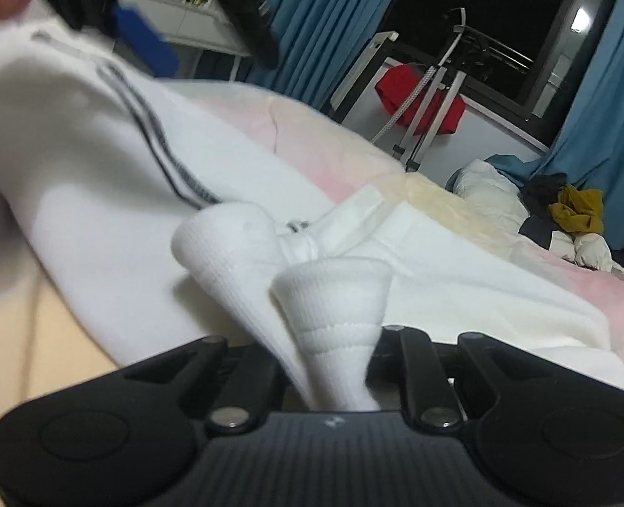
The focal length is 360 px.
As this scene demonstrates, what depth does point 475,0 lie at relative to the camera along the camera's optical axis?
1.396 metres

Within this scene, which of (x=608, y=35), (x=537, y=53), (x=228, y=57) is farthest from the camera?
(x=228, y=57)

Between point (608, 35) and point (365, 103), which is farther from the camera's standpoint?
point (365, 103)

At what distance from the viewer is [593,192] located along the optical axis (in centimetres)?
109.7

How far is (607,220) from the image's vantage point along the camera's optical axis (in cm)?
124.9

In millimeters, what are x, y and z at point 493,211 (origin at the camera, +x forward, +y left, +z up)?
(1054, -580, 130)

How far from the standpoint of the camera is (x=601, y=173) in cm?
120.9

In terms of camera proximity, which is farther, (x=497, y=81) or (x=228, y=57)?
(x=228, y=57)

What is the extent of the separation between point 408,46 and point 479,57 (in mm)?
659

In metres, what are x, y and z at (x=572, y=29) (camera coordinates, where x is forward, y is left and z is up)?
(1.200, -1.299, 1.120)

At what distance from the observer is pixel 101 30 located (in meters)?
0.167

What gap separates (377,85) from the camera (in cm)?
143.4

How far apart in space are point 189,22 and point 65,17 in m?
1.339

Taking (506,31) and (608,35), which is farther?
(506,31)

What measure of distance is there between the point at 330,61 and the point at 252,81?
0.472 metres

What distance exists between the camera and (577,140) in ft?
3.860

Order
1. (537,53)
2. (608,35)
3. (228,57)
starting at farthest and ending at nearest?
(228,57) → (537,53) → (608,35)

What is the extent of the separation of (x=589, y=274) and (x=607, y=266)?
1.970 feet

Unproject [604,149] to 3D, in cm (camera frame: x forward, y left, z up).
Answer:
(114.0, -125.8, 43.4)

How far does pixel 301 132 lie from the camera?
0.513 m

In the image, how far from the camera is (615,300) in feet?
1.451

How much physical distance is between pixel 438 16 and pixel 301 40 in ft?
2.427

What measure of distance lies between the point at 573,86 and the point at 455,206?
149.5 centimetres
